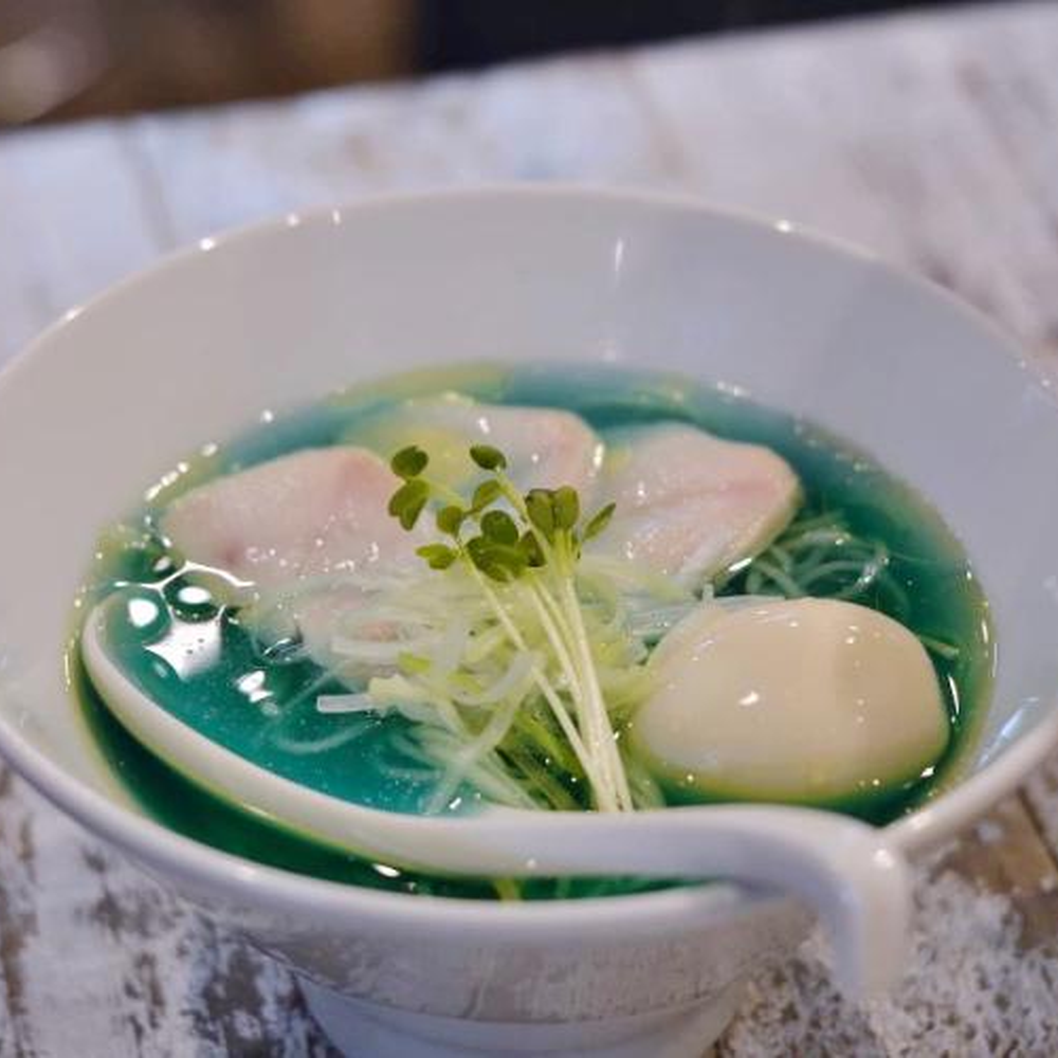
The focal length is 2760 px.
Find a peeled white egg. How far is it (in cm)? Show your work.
Position in the image: (792, 701)
Opposite edges: (640, 709), (940, 701)
Size in pixels = sqrt((940 - 640)^2 + (709 - 701)^2) = 300 px
True size: about 5.3 cm
Distance = focal length * true size / size in pixels = 2760 * 5.3 / 300 = 48.8 cm
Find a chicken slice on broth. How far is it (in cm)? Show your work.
Position in the image: (301, 542)
Opposite edges: (170, 504), (420, 568)
Size in pixels = sqrt((420 - 170)^2 + (568 - 504)^2) = 258 px
True size: about 5.2 cm
Distance = focal length * true size / size in pixels = 2760 * 5.2 / 258 = 55.6 cm
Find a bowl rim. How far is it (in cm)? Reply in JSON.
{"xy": [485, 913], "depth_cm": 41.8}
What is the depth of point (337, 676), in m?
0.522
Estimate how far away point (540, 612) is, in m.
0.497
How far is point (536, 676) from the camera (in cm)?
49.0
